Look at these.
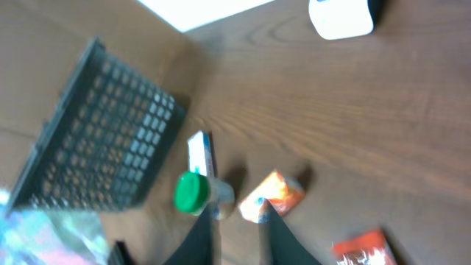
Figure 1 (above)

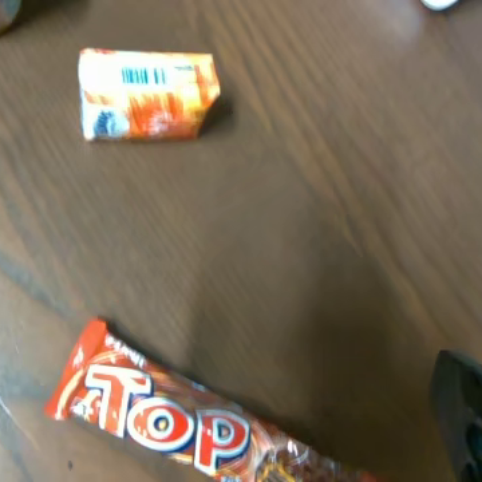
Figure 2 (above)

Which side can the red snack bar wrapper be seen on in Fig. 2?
left
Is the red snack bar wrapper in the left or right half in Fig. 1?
right
